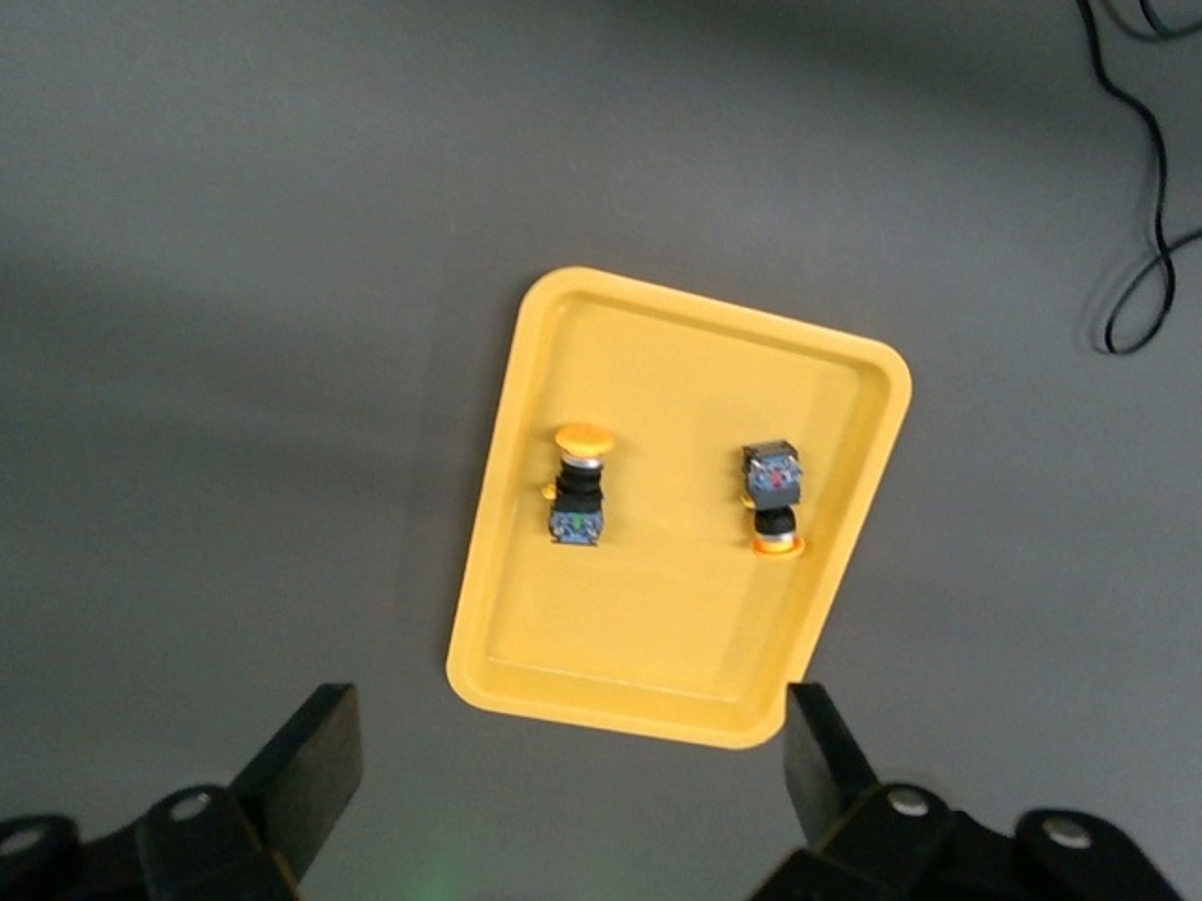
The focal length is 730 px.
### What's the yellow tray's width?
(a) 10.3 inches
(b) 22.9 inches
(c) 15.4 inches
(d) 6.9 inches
(a)

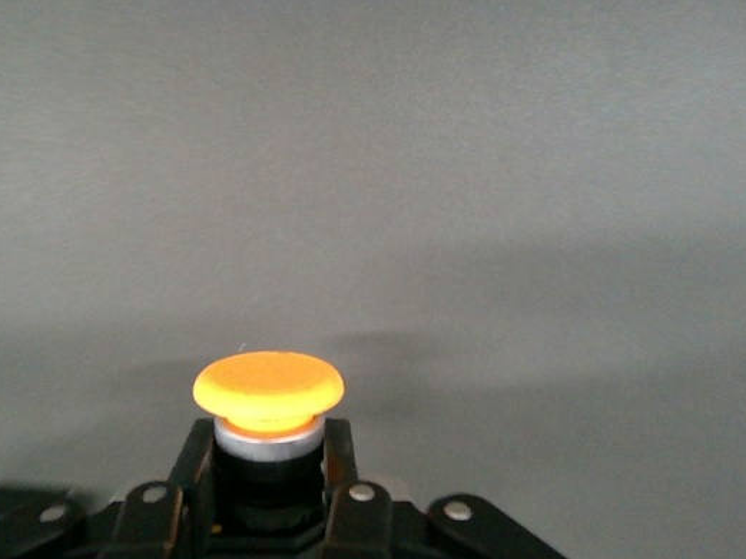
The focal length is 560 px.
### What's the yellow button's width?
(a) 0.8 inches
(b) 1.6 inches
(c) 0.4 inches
(b)

